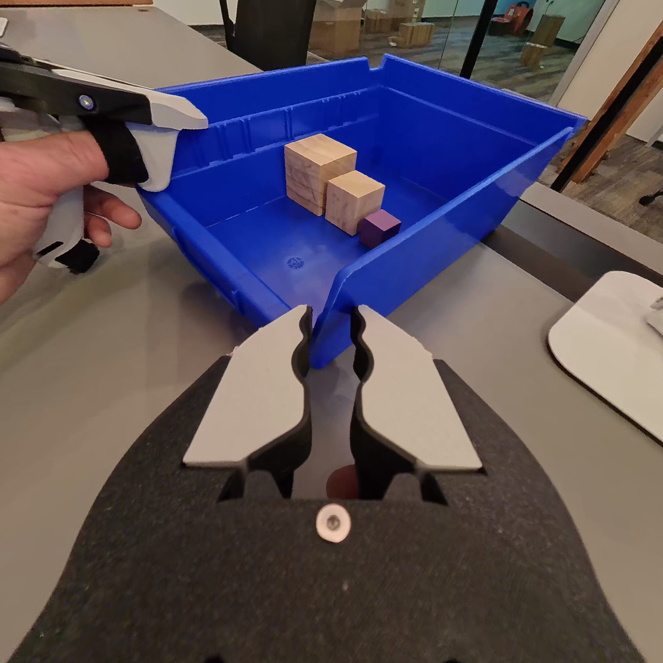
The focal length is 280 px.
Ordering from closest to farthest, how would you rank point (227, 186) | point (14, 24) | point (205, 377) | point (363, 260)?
point (205, 377) < point (363, 260) < point (227, 186) < point (14, 24)

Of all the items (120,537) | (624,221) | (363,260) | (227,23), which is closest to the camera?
(120,537)

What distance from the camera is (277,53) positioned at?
85.8 cm

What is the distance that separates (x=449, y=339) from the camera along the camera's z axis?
0.217 m

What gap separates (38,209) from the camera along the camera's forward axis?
0.153 metres

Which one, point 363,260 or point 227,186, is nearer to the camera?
point 363,260

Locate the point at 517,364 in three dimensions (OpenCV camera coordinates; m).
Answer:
(0.138, 0.025, 0.207)

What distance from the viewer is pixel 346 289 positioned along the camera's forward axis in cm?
11.7

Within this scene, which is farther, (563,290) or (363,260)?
(563,290)

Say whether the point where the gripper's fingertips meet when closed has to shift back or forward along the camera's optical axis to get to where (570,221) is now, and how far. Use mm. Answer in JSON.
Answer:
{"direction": "forward", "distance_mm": 183}

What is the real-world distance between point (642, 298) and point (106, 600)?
0.388m

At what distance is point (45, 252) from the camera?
0.602 feet

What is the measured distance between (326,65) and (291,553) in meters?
0.356

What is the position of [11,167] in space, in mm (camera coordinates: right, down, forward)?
(-156, -80, 136)

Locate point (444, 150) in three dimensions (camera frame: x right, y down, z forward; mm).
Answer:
(122, -196, 301)

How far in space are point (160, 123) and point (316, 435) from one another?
221mm

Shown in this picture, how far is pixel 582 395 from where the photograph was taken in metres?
0.196

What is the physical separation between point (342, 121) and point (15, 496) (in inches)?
15.44

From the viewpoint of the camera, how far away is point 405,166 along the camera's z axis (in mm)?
340

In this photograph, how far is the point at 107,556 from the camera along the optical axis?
48 millimetres

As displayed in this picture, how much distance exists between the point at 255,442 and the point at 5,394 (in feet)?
0.681

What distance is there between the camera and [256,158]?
26.0 centimetres

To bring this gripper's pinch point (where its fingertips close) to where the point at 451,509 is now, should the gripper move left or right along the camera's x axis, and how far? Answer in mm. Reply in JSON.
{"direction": "right", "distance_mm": 21}

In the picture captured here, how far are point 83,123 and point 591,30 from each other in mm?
4251

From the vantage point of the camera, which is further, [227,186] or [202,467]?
[227,186]

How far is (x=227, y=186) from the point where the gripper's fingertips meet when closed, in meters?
0.193

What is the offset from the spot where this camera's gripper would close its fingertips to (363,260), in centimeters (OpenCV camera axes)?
(1.2, -1.9, -3.0)
